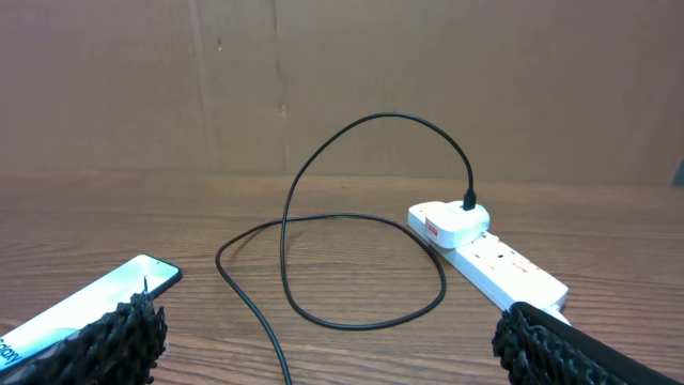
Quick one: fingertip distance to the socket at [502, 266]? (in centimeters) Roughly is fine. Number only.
31
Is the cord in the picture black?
Yes, the cord is black.
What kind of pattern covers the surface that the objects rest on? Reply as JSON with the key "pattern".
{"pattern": "wood grain"}
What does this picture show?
A black cable loops across a wooden surface from a white plug in a white power strip, with a phone lying at the left and two dark, ridged gripper fingers at the bottom edge.
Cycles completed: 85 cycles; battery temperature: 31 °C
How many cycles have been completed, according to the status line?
The status line says 85 cycles have been completed.
